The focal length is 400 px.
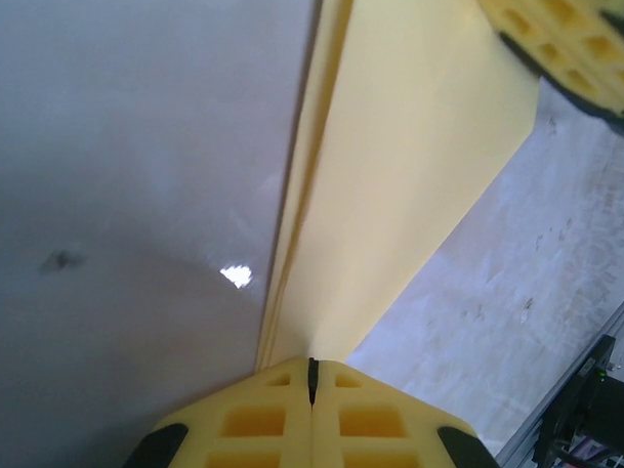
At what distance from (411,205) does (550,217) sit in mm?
128

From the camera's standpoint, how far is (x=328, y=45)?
0.075 meters

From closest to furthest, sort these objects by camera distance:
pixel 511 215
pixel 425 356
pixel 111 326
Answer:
pixel 111 326, pixel 425 356, pixel 511 215

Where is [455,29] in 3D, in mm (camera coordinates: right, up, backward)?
(36, 51, -100)

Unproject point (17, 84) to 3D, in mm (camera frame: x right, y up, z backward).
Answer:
(-34, 17, -46)

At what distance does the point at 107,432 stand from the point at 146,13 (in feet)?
0.209

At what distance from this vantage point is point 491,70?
0.117 meters

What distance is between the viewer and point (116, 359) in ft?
0.205

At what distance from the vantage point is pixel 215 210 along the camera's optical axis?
6.8 cm

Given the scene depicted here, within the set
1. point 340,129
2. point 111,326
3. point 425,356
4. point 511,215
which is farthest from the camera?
point 511,215

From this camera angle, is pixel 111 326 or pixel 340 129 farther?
pixel 340 129

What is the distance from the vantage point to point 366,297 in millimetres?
105

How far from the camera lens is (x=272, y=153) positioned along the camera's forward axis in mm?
73

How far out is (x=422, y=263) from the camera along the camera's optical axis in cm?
12.1

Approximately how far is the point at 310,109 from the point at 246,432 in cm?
6.1

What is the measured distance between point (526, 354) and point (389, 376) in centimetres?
14.9

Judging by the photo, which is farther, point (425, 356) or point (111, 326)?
point (425, 356)

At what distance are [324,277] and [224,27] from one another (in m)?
0.054

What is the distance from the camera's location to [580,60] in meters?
0.093

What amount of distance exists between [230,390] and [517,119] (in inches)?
5.01

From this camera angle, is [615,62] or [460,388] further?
[460,388]

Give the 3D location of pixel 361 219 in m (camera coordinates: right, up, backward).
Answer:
(0.012, 0.003, -0.095)

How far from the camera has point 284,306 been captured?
0.085 metres
